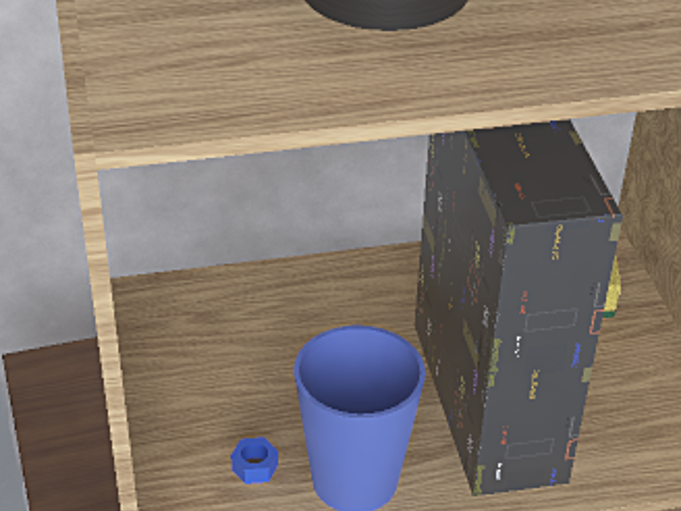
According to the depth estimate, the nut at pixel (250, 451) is eight hundred seventy-four millimetres from the camera.
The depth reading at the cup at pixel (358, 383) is eight hundred fifty-three millimetres.
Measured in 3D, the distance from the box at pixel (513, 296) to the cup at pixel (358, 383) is one hundred forty-one millimetres.
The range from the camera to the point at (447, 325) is eight hundred seventy-six millimetres.
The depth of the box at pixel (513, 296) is seven hundred fifty-three millimetres.
